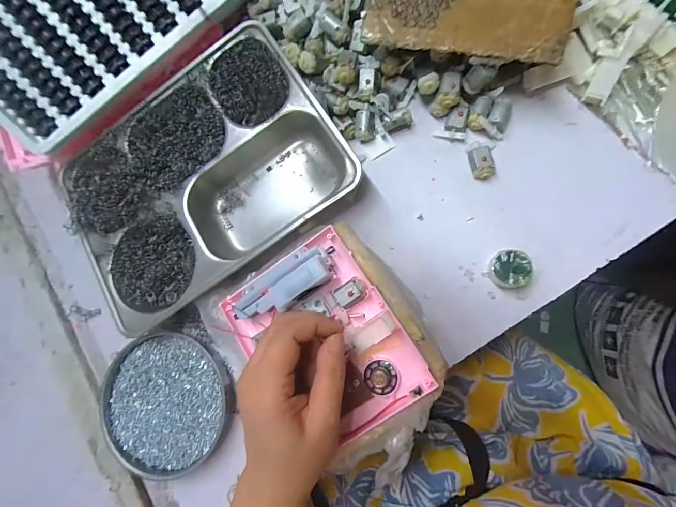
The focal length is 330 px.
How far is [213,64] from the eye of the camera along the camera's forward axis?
34.6 cm

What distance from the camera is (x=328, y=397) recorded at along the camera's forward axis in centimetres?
22.0

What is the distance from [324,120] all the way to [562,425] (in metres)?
0.39

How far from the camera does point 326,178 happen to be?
34.3 centimetres

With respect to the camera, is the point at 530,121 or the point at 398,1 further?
the point at 530,121

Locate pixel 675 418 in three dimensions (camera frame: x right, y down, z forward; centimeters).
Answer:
(55.4, 27.0, 54.5)

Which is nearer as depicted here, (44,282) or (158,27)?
(158,27)

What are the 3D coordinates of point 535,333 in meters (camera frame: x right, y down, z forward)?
(0.545, 0.222, 0.916)

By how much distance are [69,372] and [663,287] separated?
42.63 inches

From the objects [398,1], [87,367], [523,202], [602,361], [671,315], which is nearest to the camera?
[398,1]

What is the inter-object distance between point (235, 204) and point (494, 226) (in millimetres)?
262

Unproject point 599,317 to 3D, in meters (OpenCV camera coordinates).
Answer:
(0.601, 0.148, 0.763)

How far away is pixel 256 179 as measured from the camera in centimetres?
35.8

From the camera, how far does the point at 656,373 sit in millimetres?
565

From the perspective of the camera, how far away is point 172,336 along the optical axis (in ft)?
1.12

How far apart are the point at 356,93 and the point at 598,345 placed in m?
0.79

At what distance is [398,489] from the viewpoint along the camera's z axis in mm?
344

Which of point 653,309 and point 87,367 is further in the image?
point 653,309

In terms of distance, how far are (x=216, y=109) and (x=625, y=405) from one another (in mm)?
911

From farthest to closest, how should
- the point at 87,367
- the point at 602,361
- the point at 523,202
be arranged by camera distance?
the point at 602,361
the point at 87,367
the point at 523,202

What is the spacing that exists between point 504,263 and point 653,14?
243mm

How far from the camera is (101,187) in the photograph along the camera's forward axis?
33.7 cm

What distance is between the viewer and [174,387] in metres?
0.35
